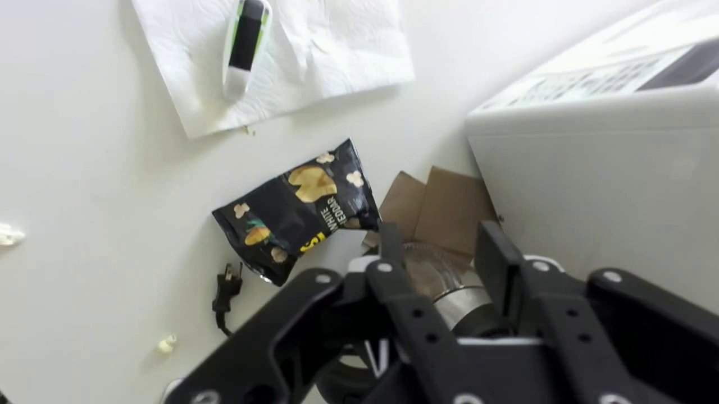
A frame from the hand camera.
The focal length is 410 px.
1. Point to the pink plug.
no pink plug in this image
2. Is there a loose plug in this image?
yes
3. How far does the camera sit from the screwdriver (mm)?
can't see any screwdriver
